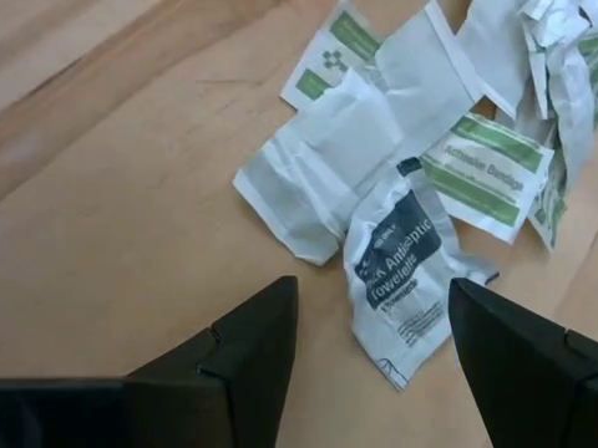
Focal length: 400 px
In this image, the depth of the spot at (502,107) is roughly 12.9 centimeters.
From where the picture was taken, the spot at (477,388) is about 8.2 centimeters away.
The distance between the lens and the spot at (203,106) is 9.8 centimeters.
Between the spot at (477,202) and the spot at (471,370), the one lying at greater depth is the spot at (477,202).
Along the camera's viewing axis, the spot at (123,270) is 9.2 centimeters out.
Going straight from the spot at (471,370) to the spot at (158,20) covers 10.4 centimeters.
A string stretched from the spot at (502,107) to the spot at (203,106) would measure 9.6 centimeters.
The spot at (158,20) appears at a camera distance of 9.4 centimeters.
